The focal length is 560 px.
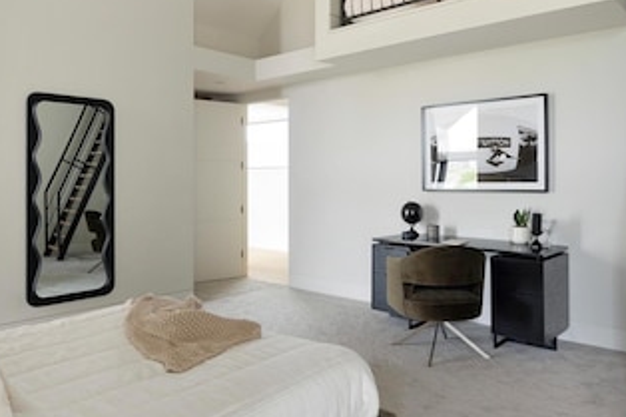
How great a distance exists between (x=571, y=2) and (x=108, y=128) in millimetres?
3325

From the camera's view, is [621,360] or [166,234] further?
[166,234]

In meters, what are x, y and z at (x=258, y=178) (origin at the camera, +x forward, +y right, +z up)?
(9.36, -0.93, 0.52)

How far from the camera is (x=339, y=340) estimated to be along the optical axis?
4273 mm

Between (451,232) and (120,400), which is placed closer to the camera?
(120,400)

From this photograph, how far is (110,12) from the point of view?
168 inches

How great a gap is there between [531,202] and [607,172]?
582 mm

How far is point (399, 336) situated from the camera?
171 inches

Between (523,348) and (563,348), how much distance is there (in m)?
0.29

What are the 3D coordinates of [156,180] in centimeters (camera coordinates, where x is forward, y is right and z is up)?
(463, -131, 24)

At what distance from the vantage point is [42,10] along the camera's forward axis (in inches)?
153

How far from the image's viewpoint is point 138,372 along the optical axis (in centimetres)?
198

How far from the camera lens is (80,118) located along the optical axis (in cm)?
413

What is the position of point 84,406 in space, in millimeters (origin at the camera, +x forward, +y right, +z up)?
(1683, -679, -581)

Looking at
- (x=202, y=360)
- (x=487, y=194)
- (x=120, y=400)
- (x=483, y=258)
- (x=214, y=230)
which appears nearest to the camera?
(x=120, y=400)

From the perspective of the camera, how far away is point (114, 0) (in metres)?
4.29

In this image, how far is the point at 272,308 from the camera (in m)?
5.22

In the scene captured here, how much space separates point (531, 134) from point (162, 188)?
118 inches

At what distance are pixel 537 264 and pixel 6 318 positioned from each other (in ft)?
11.8

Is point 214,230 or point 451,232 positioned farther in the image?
point 214,230

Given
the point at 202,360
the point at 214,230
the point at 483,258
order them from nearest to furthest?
the point at 202,360, the point at 483,258, the point at 214,230

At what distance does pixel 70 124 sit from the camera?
4.08 metres

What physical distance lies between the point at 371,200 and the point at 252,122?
4355mm
